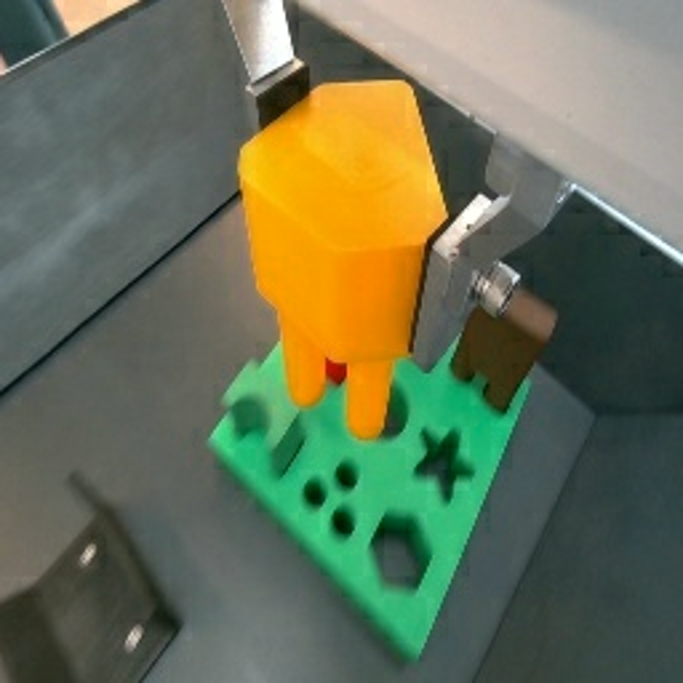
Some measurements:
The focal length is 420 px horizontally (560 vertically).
Say how far the surface at (286, 249) is from the surface at (73, 270).
Answer: 0.466 metres
From where this photo was taken, how far away is the surface at (73, 270)?
Answer: 0.490 metres
Depth of the surface at (508, 513) from the viewer?
Answer: 0.417 metres
Could you check if the surface at (318, 142) is closer to the camera than 0.2 metres?
Answer: Yep
Which of these is closer to the viewer: the surface at (356, 150) or the surface at (57, 612)?
Answer: The surface at (356, 150)
how far is it the surface at (318, 142) to the surface at (388, 262)
Answer: 0.040 metres
Compute the depth of the surface at (388, 262) in camera coordinates.
Answer: 0.115 metres
I'd like the distance from the camera to the surface at (286, 249).
Answer: 0.130 metres
